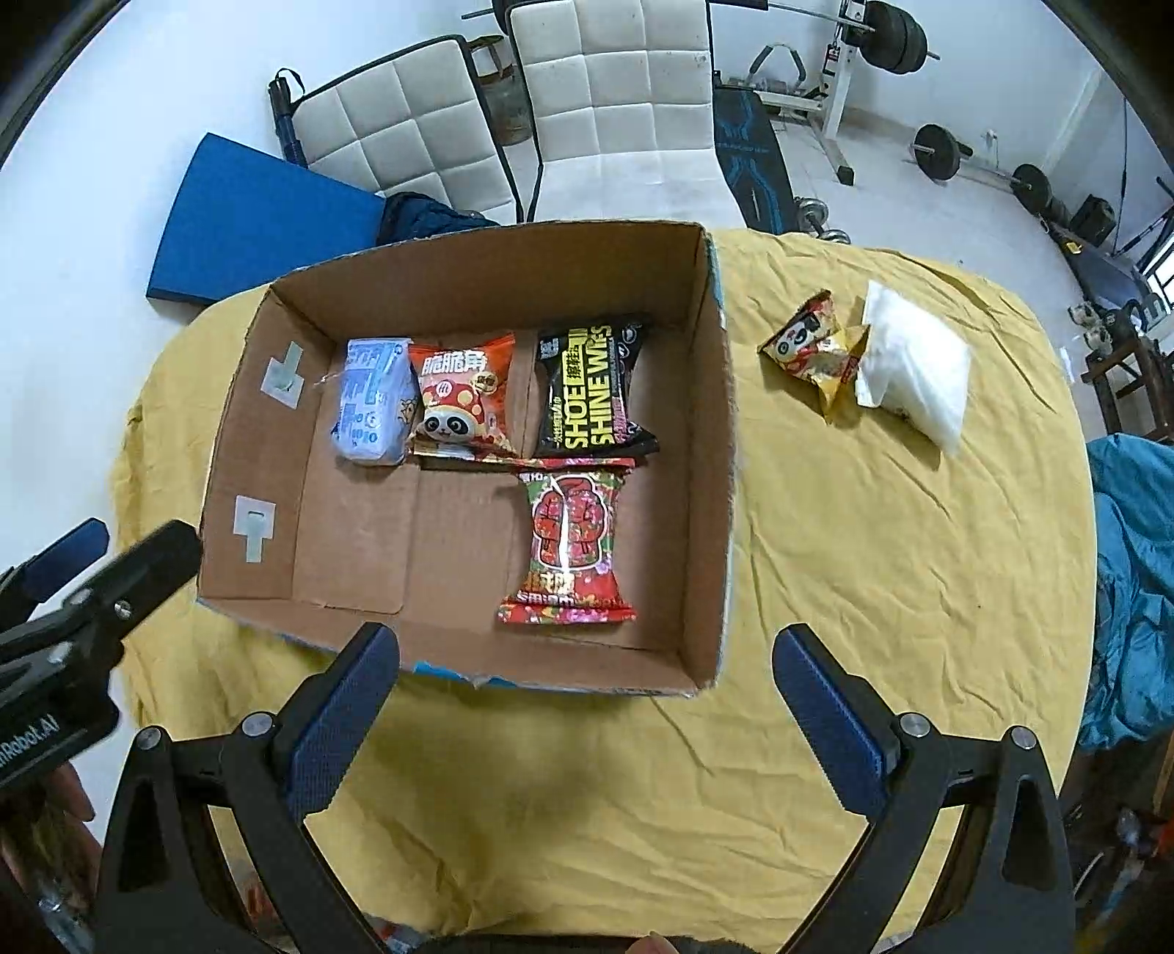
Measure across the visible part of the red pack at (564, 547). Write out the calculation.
Physical size ~ 9.5 cm
Endpoints: (561, 470), (567, 623)
Size in the image = sqrt((567 - 561)**2 + (623 - 470)**2) = 153 px
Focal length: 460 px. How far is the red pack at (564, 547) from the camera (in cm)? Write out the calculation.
Depth = focal length * physical size / size in the image = 460 * 9.5 / 153 = 28.6 cm
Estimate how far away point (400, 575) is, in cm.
32.1
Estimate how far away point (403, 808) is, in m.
0.276
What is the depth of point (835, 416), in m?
0.310
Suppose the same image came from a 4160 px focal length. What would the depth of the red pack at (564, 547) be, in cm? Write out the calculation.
Depth = focal length * physical size / size in the image = 4160 * 9.5 / 153 = 258.3 cm
